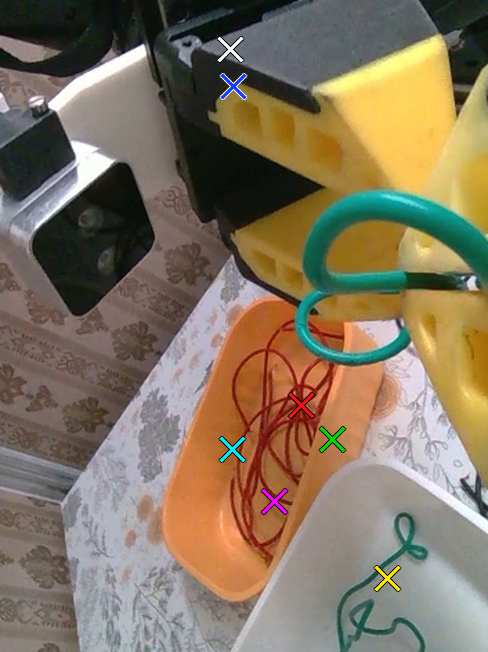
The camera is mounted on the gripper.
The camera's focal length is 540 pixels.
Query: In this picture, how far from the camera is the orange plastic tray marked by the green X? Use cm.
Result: 40.8 cm
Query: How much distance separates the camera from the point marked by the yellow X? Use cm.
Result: 38.5 cm
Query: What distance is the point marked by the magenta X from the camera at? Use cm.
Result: 48.9 cm
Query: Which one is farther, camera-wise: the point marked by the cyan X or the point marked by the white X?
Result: The point marked by the cyan X
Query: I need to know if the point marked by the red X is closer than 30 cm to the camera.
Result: Nope
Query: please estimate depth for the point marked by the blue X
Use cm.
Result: 12.7 cm
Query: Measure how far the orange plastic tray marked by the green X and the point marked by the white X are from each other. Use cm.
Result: 32.9 cm
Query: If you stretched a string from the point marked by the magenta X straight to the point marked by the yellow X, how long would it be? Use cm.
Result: 12.9 cm
